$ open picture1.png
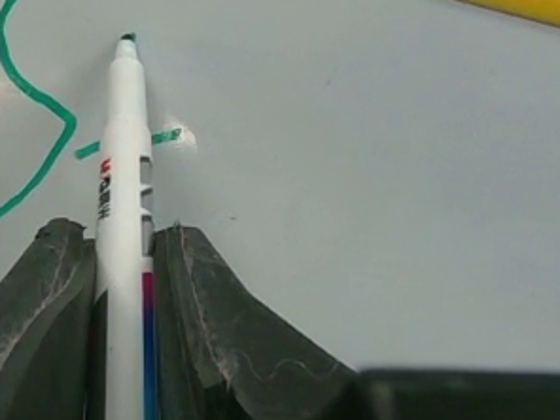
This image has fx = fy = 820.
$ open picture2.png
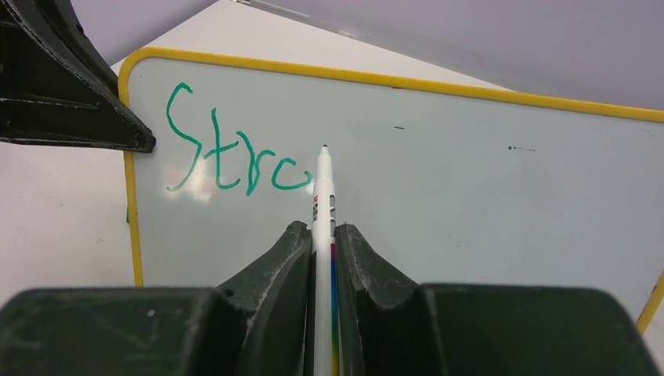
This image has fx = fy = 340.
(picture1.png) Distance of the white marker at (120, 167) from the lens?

0.145m

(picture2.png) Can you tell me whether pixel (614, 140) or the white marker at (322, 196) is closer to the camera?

the white marker at (322, 196)

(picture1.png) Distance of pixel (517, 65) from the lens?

0.176m

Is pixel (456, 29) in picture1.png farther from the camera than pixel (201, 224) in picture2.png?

no

